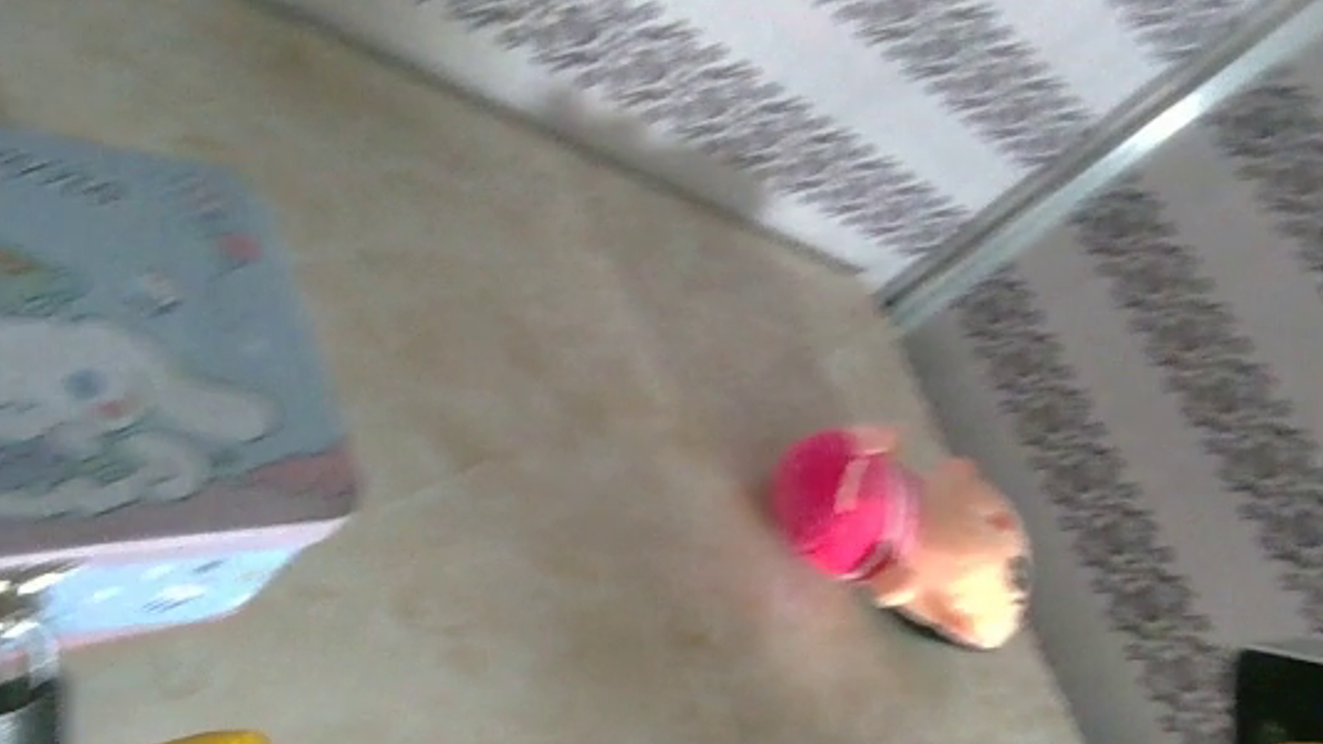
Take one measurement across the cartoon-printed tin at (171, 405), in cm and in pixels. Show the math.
Real size ~ 14.1 cm
Opposite edges: (171, 161), (171, 624)
Size in pixels = 624 - 161 = 463 px
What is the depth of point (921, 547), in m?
0.566
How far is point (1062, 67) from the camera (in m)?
0.761
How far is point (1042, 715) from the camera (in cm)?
70.6
